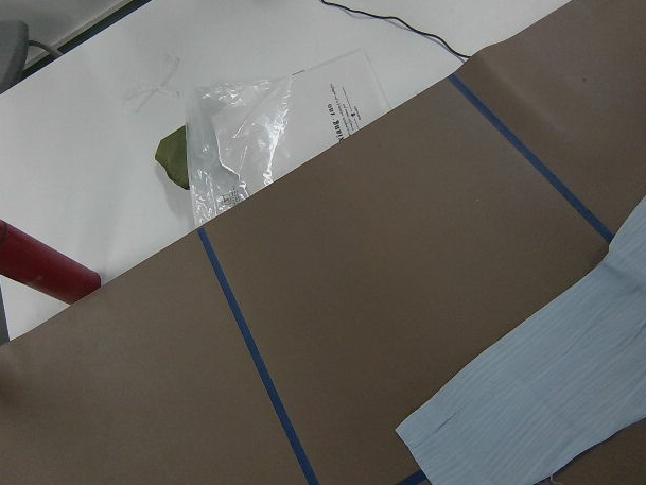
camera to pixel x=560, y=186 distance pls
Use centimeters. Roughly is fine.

57

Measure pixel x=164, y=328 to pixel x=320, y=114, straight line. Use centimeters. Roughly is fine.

44

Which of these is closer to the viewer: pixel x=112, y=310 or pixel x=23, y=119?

pixel x=112, y=310

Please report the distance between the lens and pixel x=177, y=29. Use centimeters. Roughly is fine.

103

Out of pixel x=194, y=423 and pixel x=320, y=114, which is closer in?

pixel x=194, y=423

